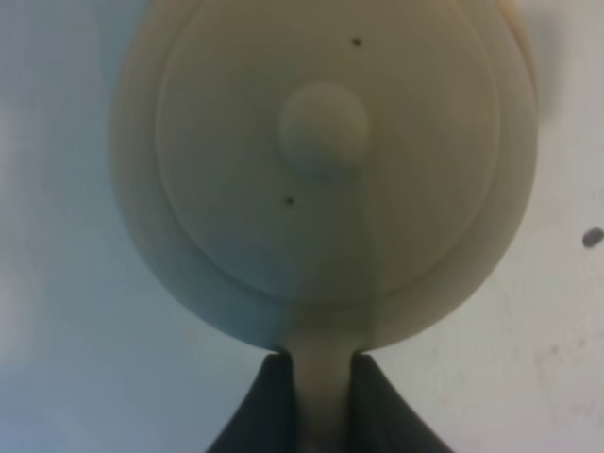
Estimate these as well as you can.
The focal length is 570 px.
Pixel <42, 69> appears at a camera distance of 6.9 in.
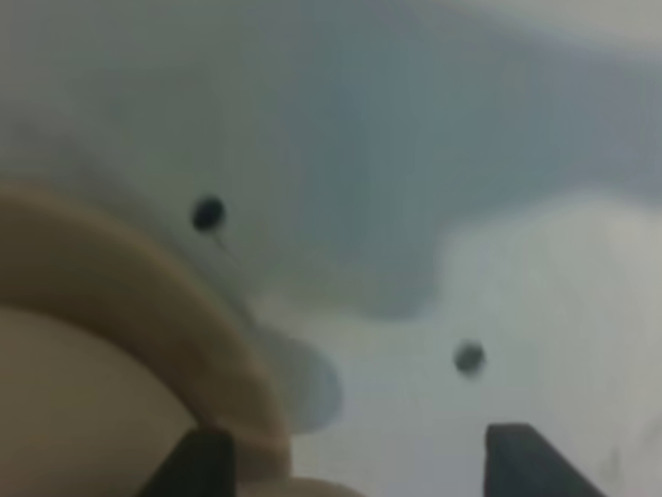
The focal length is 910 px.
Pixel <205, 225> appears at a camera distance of 6.5 in.
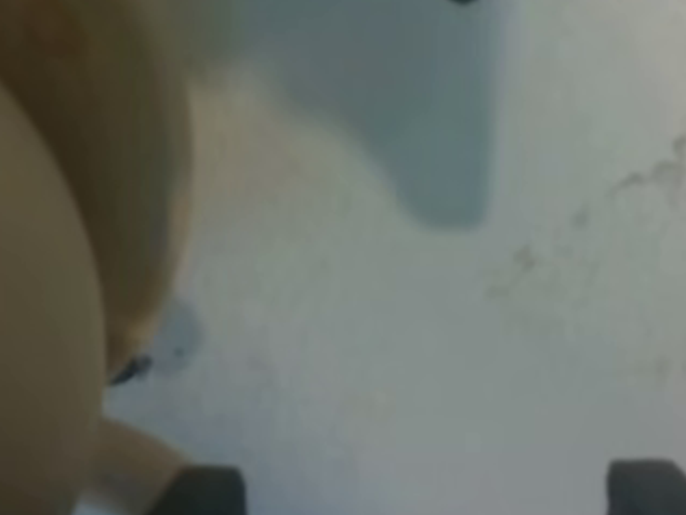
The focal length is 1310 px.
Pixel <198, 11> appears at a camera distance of 5.9 in.
